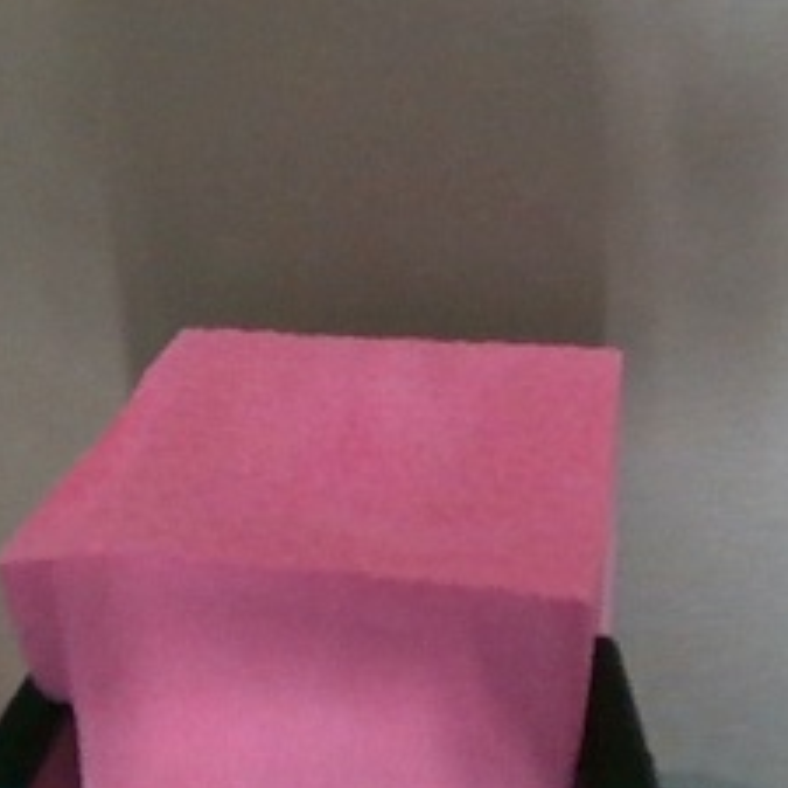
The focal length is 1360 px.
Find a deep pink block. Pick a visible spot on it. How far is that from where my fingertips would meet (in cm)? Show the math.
Where the fingertips would meet: at (335, 748), depth: about 16.4 cm
Deep pink block: at (313, 586), depth: about 12.4 cm
Ahead = object depth - fingertip depth = 12.4 - 16.4 = -4.0 cm
Right of the fingertips: about 0.0 cm
Down from the fingertips: about -3.0 cm
Straight-line distance = sqrt(ahead^2 + right^2 + down^2) = sqrt((-4.0)^2 + 0.0^2 + (-3.0)^2) = 5.0 cm
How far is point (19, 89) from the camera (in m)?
0.197
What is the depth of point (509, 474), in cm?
14.0
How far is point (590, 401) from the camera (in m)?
0.155
